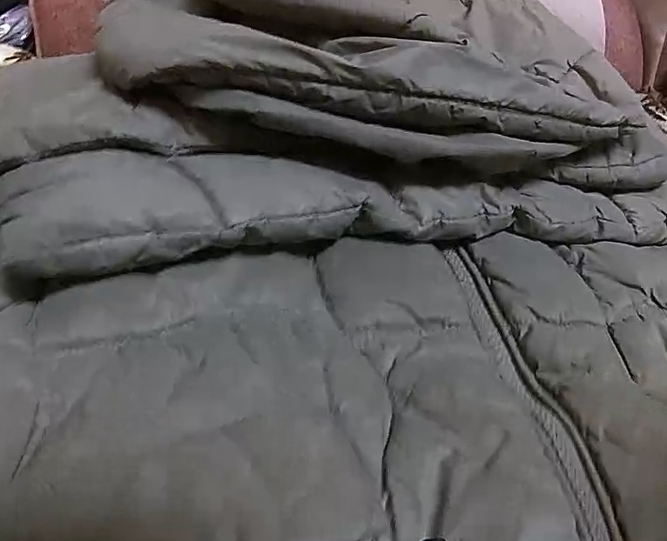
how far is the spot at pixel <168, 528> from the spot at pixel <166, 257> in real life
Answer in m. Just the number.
0.090
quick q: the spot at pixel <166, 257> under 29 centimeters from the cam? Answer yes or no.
Yes
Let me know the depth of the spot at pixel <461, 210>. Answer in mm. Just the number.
209
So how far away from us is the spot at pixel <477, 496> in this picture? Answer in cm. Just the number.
12.1
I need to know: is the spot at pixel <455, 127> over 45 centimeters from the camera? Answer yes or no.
No
